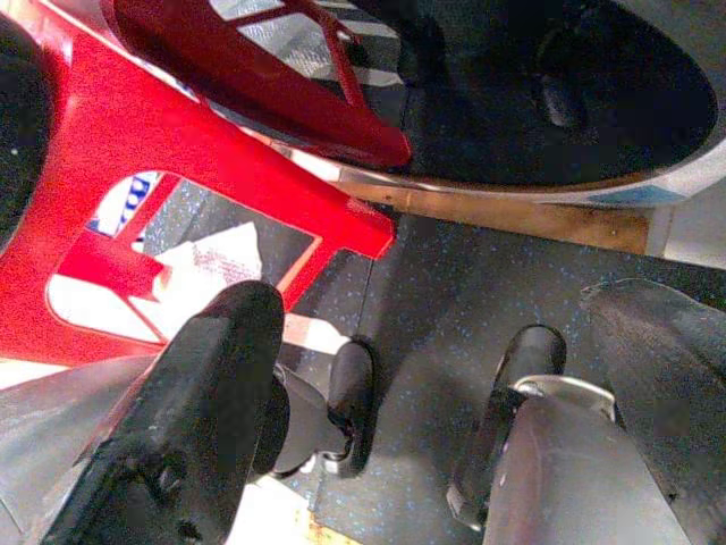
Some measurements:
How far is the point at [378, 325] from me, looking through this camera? 26.8 inches
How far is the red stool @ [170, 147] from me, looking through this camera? 13.1 inches
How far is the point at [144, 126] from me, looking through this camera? 12.3 inches
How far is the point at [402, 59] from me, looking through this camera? 23.8 inches
